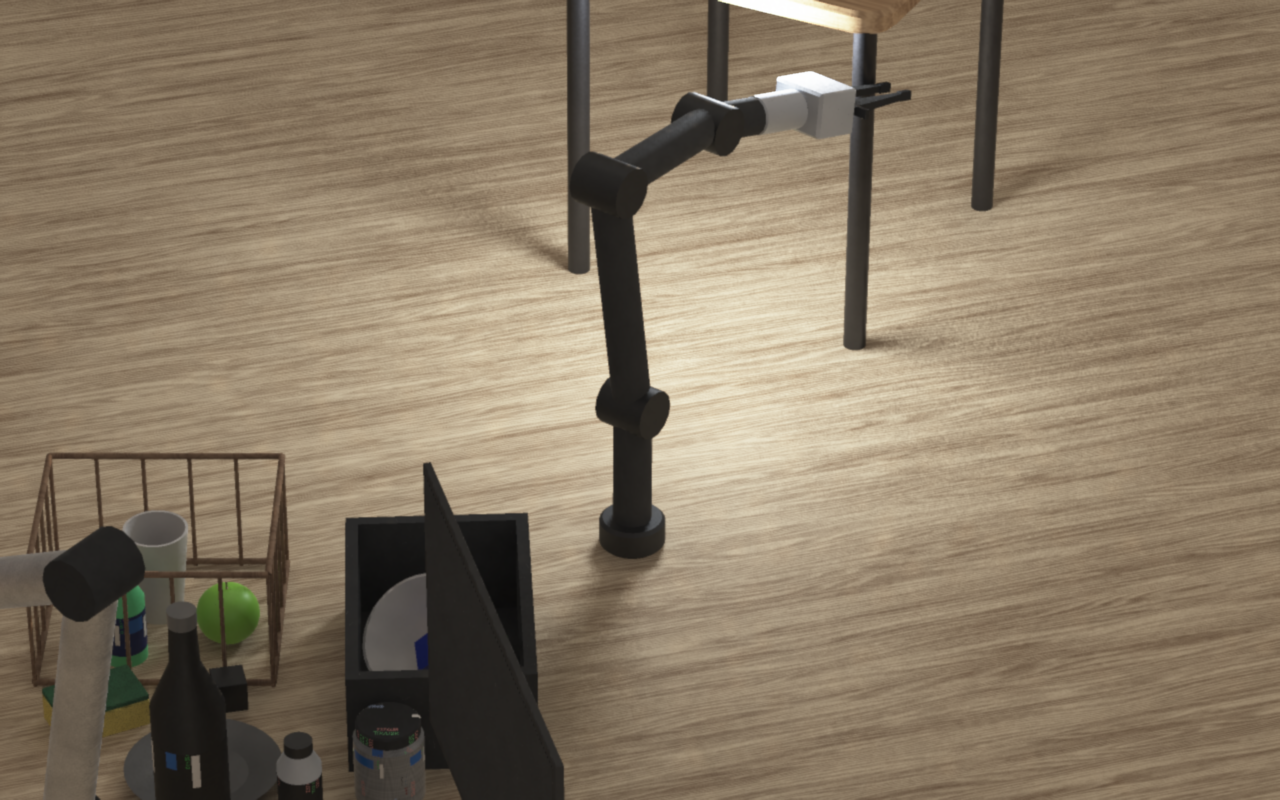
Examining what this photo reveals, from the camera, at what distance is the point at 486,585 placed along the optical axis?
4879 mm

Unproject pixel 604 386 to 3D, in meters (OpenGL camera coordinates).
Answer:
(-0.039, 0.015, -4.904)

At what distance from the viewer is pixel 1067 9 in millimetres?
6113

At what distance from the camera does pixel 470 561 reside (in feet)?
13.685

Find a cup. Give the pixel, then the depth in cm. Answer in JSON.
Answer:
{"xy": [160, 555], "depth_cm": 481.1}

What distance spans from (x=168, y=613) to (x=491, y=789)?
39.6 cm

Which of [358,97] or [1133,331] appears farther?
[358,97]

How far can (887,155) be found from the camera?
5.765 metres

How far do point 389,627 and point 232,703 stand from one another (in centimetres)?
18.9

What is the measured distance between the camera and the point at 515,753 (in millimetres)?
4069

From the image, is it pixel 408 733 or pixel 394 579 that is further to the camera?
pixel 394 579

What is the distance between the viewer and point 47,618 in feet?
15.965

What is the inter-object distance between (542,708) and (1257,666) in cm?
78.1

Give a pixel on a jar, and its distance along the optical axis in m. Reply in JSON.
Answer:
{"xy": [389, 753], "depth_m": 4.543}

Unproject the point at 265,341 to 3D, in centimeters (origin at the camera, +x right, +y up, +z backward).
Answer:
(-45.5, 7.1, -537.1)

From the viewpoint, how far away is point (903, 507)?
5.073 meters

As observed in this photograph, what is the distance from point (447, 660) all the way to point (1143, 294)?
1450mm

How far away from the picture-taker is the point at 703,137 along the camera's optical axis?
16.096ft

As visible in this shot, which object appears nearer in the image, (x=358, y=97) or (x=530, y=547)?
(x=530, y=547)
